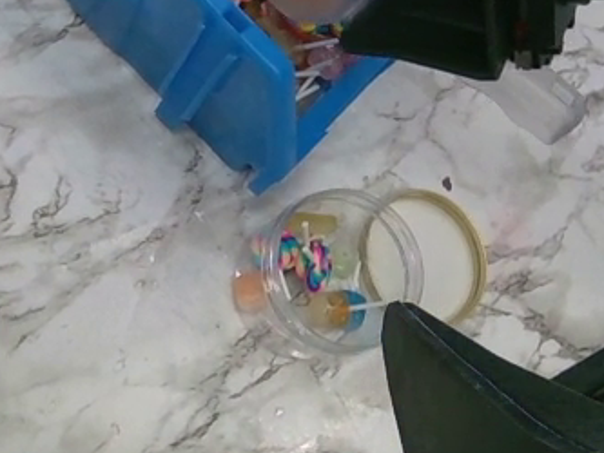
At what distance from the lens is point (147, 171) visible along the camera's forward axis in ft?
1.261

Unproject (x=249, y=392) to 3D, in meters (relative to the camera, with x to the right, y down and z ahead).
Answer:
(-0.029, 0.089, 0.380)

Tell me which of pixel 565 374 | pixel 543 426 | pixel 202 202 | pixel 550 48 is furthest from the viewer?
pixel 565 374

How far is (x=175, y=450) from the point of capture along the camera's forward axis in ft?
1.164

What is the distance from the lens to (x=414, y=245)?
0.447 meters

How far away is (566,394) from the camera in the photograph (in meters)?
0.100

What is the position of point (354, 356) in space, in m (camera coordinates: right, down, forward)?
(0.029, 0.074, 0.413)

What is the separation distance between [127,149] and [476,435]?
0.315m

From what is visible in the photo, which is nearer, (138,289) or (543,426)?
(543,426)

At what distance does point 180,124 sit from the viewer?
390mm

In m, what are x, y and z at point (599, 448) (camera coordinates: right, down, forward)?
(0.030, 0.023, 0.077)

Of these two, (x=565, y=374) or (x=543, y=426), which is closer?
(x=543, y=426)

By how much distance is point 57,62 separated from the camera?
0.377 meters

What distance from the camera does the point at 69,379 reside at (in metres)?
0.340

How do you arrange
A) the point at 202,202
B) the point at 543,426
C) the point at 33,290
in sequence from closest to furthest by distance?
the point at 543,426
the point at 33,290
the point at 202,202

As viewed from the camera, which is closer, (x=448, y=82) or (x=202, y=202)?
(x=202, y=202)

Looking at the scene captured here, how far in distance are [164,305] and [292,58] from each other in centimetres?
15.6

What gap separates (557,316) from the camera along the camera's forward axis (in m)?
0.485

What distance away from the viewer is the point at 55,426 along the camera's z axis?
332 millimetres

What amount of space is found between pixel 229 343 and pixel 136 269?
0.210 feet

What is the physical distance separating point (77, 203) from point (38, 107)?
56 millimetres

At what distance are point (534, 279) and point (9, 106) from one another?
0.343 meters

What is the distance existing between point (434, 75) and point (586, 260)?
164 millimetres
